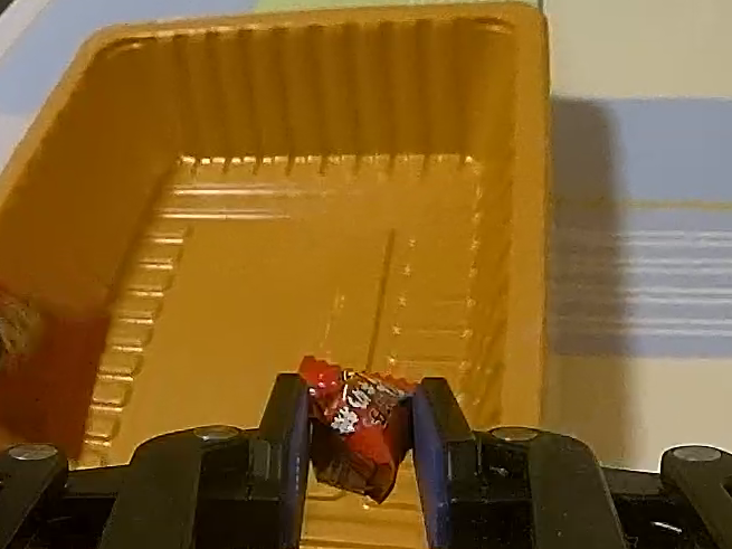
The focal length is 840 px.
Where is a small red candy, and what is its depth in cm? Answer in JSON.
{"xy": [358, 419], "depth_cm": 12.9}
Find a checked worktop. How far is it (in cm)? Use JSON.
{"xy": [721, 6], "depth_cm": 42.1}
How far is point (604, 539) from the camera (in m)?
0.071
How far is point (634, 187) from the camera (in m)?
0.338
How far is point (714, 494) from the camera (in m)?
0.078
